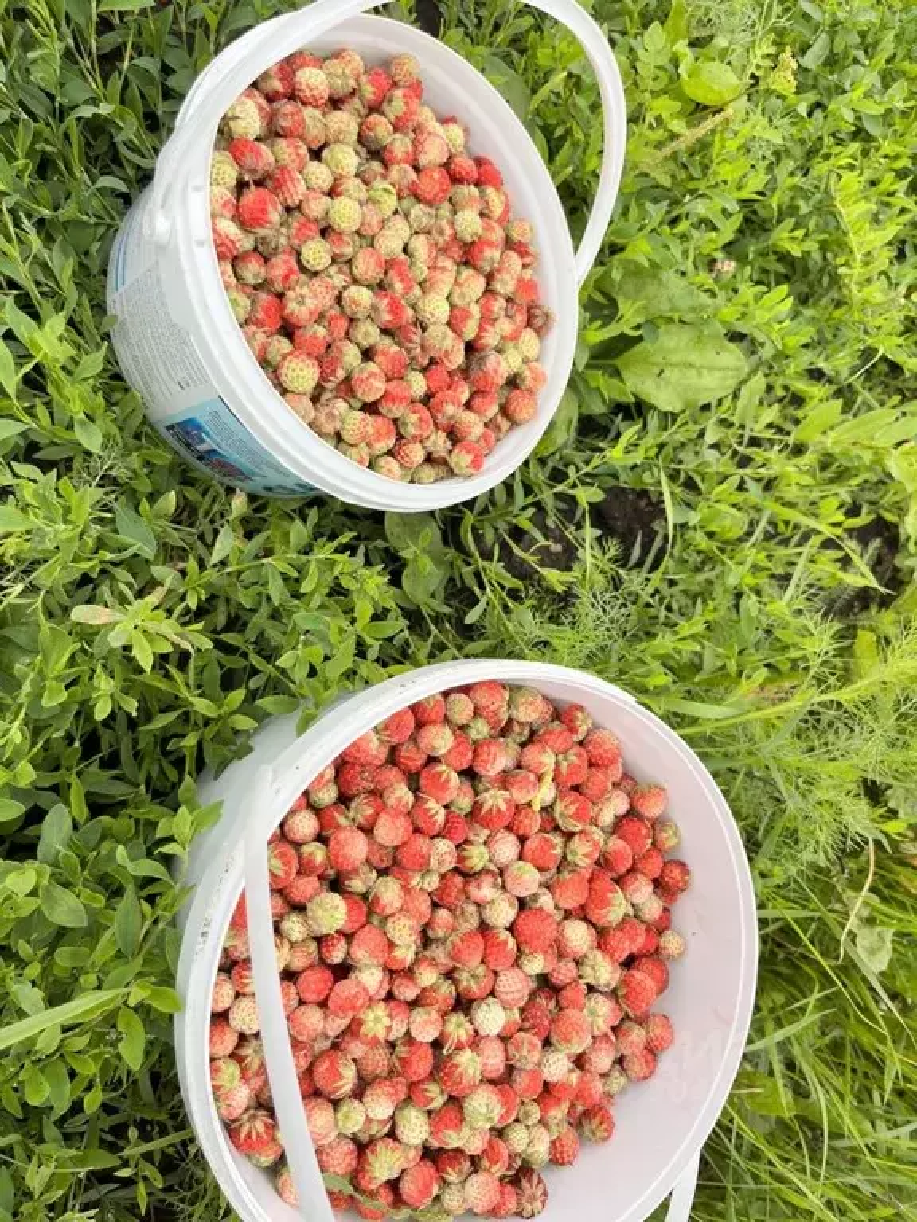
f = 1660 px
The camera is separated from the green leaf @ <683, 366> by sixty-eight centimetres.
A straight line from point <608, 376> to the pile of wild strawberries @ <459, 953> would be twenty-six centimetres long.
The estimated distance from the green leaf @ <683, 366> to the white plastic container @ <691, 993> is twenty-five centimetres.
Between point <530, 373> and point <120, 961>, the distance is twenty-five centimetres.
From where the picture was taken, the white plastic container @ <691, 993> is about fifty-nine centimetres away.
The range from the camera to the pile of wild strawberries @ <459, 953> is fifty-six centimetres.
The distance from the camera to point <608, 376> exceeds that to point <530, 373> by ten centimetres.
